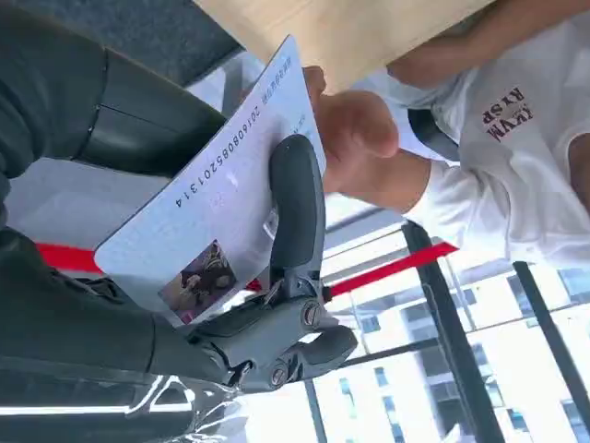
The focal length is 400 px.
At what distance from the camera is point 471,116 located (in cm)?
73.9

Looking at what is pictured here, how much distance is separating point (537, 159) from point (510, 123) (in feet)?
0.267

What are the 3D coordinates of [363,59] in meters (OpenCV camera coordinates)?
(0.099, -0.235, 0.582)

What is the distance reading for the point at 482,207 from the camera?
654 mm

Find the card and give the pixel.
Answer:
[216, 197]

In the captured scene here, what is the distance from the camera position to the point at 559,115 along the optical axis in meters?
0.640

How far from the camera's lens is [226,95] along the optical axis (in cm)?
136.2

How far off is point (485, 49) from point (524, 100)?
13.1cm

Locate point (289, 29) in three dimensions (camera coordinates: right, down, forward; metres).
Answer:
(-0.007, -0.238, 0.495)

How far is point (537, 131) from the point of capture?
0.653 meters

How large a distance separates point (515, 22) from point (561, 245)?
0.348 metres

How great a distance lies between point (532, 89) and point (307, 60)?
15.49 inches

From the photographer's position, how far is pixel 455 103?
79.5cm

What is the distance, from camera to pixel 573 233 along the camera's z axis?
632 mm

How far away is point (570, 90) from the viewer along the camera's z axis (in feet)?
2.087
